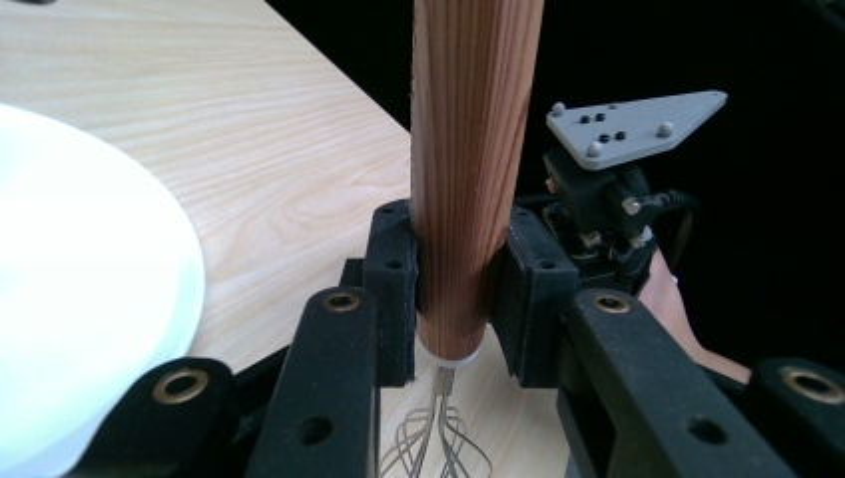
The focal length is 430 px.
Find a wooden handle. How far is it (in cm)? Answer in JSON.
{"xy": [477, 34], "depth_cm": 6.6}
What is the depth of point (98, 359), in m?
0.178
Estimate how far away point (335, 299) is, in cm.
7.6
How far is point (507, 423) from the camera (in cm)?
28.8
